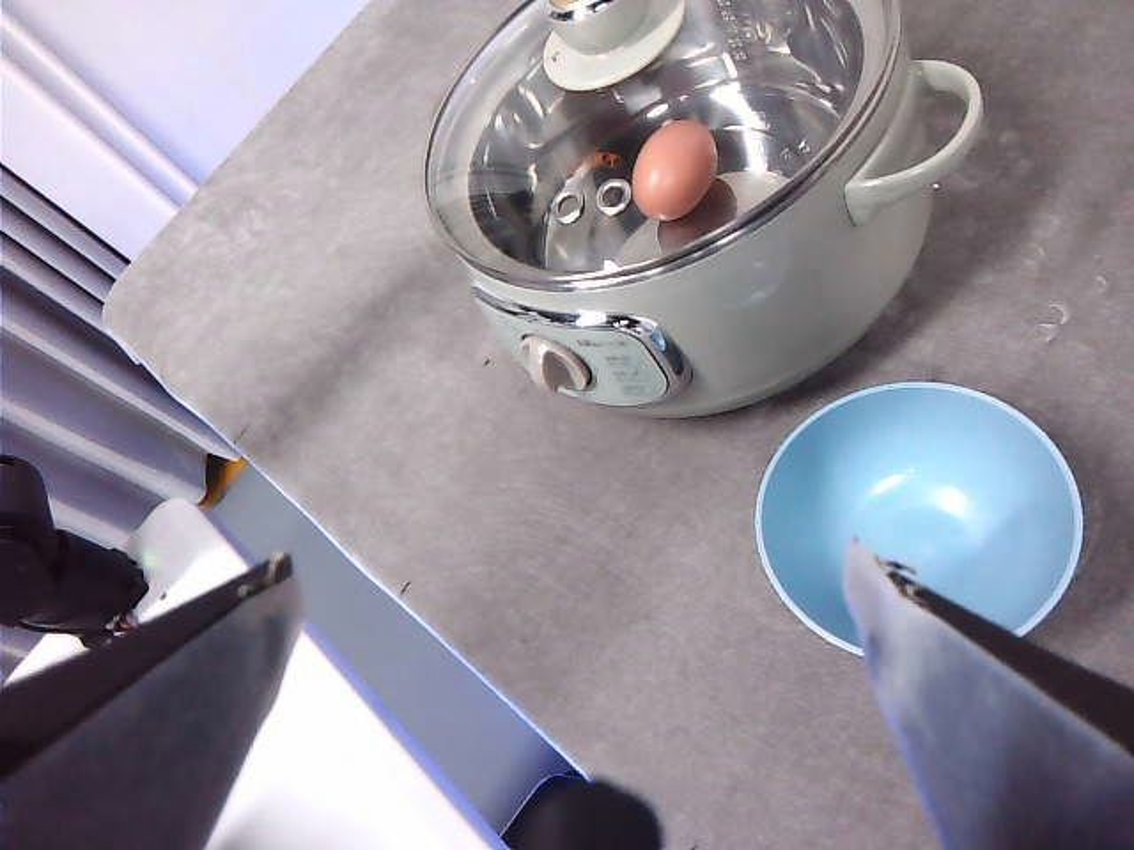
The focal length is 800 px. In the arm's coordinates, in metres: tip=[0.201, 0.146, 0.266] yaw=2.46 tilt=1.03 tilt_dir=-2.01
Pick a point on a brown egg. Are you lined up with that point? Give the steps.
Brown egg: pixel (675, 170)
Spot straight below the gripper: (803, 819)
Error right in the picture ≈ -0.008 m
Error up in the picture ≈ 0.295 m
Picture right, in the arm's axes = (cos(yaw), sin(yaw)) = (cos(2.46), sin(2.46)) = (-0.777, 0.630)
Picture up, in the arm's axes = (-sin(yaw), cos(yaw)) = (-0.630, -0.777)
Move = error right * picture right + error up * picture up = -0.008 * (-0.777, 0.630) + 0.295 * (-0.630, -0.777) = (-0.180, -0.234) m
New position = tip + move = (0.201, 0.146) + (-0.180, -0.234) = (0.021, -0.088) m
Distance to move = sqrt((-0.180)^2 + (-0.234)^2) = 0.295 m
Lined up (within 0.02 m)? 0.295 >= 0.02, so no
